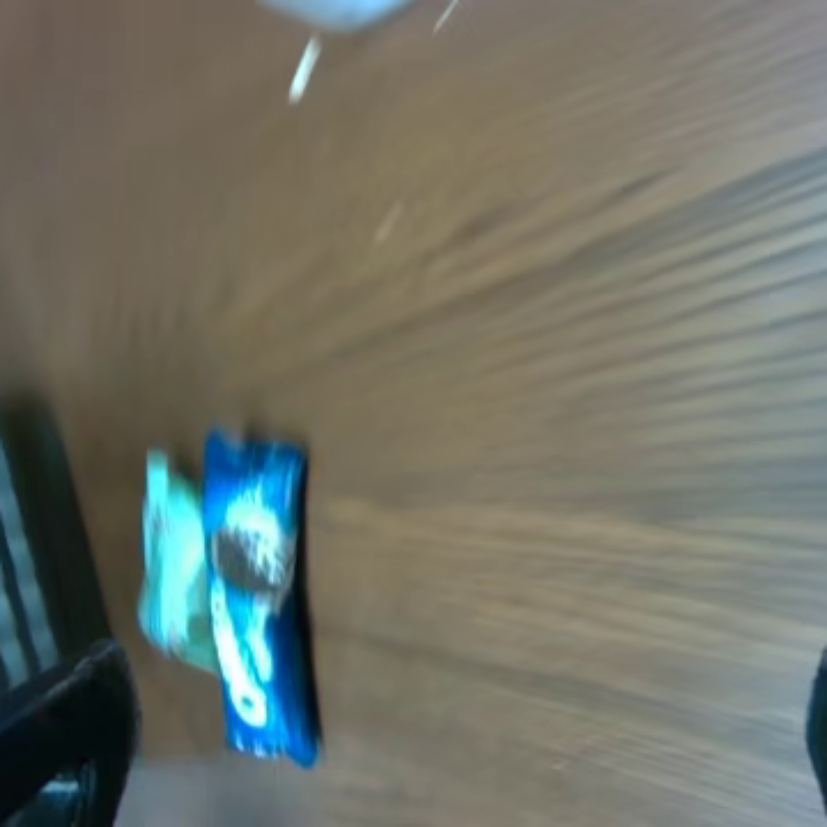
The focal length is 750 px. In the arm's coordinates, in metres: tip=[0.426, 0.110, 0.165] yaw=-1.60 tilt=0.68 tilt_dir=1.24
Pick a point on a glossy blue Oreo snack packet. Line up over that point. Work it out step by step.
Glossy blue Oreo snack packet: at (253, 469)
Where the gripper would land: (816, 419)
Gap right in the picture ≈ -0.255 m
Gap up in the picture ≈ -0.064 m
Picture right, in the arm's axes = (cos(yaw), sin(yaw)) = (cos(-1.60), sin(-1.60)) = (-0.029, -1.000)
Picture up, in the arm's axes = (-sin(yaw), cos(yaw)) = (1.000, -0.029)
Move = gap right × picture right + gap up × picture up = -0.255 × (-0.029, -1.000) + (-0.064) × (1.000, -0.029) = (-0.057, 0.257) m
New position = tip + move = (0.426, 0.110) + (-0.057, 0.257) = (0.369, 0.367) m
Length of the move = √((-0.057)² + 0.257²) = 0.263 m
Lined up before moving (within 0.02 m)? 0.263 ≥ 0.02, so no
